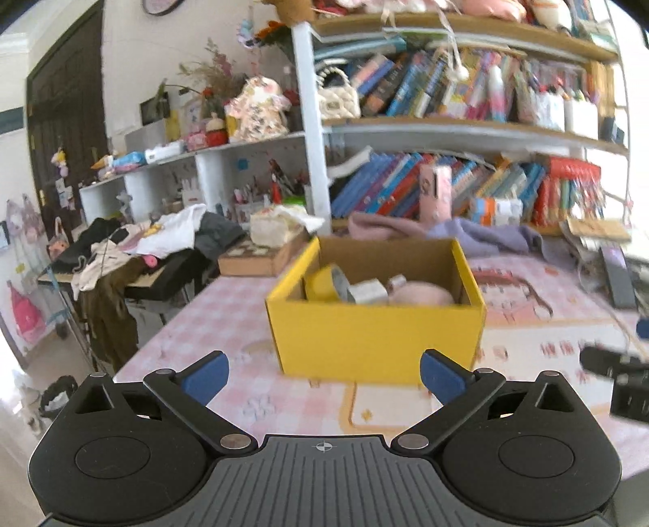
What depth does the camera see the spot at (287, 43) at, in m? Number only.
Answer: 0.711
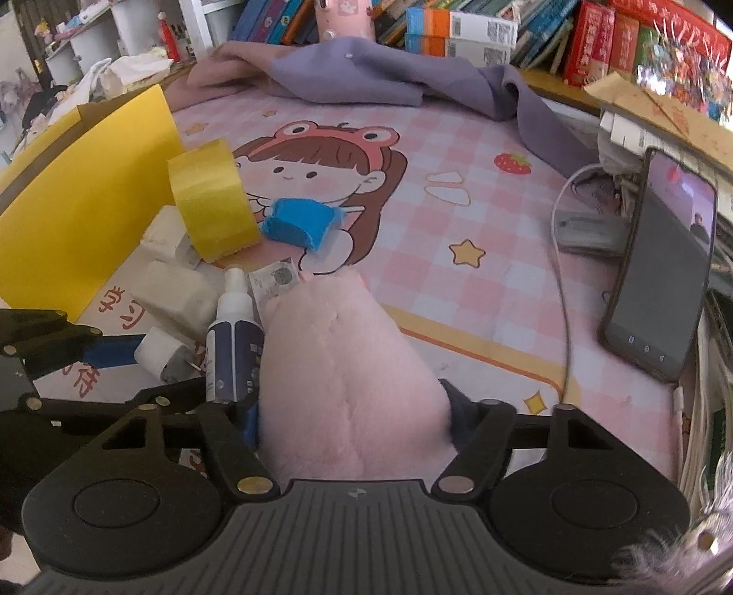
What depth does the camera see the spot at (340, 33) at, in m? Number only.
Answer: 0.362
